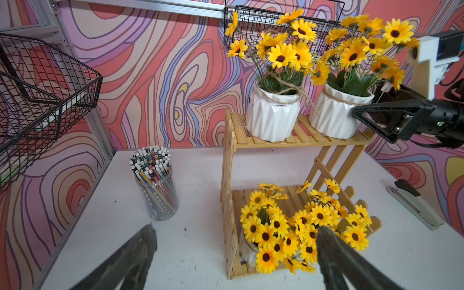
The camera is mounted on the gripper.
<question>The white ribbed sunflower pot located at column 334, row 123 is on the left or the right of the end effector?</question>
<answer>right</answer>
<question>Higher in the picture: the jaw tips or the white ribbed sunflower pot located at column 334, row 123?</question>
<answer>the white ribbed sunflower pot located at column 334, row 123</answer>
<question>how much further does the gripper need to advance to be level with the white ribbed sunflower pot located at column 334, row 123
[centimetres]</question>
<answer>22.7 cm</answer>
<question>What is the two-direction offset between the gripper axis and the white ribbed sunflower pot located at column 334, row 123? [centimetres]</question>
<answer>19.3 cm right and 2.0 cm down</answer>
